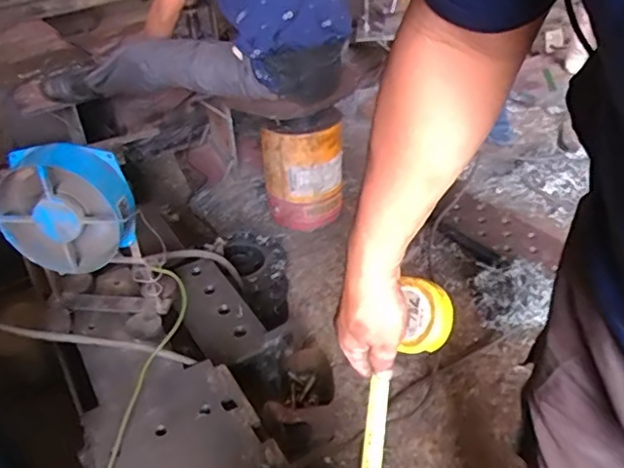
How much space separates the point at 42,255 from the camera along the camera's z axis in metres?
0.924

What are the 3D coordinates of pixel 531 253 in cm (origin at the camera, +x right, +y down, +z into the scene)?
(63.2, 5.8, 170.0)

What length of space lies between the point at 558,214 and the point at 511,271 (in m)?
0.446

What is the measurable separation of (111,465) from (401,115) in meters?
0.664

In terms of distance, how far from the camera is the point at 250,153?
228.3 centimetres

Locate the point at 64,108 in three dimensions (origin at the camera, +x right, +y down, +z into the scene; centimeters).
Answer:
(-83.8, -42.6, 189.3)

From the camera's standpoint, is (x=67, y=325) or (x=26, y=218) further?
(x=67, y=325)

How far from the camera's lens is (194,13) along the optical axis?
1925 millimetres

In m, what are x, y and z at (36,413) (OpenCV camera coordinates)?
(-0.620, 0.405, 1.252)

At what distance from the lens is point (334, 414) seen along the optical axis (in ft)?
4.428

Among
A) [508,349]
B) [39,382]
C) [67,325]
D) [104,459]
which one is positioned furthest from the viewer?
[508,349]

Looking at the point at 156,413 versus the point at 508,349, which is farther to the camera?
the point at 508,349

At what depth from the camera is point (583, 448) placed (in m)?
0.594

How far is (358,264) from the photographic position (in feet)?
1.742

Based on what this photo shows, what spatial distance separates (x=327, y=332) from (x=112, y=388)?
72.9 centimetres

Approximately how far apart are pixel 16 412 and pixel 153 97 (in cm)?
107.8

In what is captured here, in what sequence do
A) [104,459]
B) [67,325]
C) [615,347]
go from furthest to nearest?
1. [67,325]
2. [104,459]
3. [615,347]

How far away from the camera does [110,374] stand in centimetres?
96.0

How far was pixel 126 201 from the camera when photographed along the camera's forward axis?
0.884 meters

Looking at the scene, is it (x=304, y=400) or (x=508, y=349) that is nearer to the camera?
(x=304, y=400)

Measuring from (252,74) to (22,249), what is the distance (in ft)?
2.923

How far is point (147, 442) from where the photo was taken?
853 millimetres

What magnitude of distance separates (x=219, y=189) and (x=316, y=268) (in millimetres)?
562
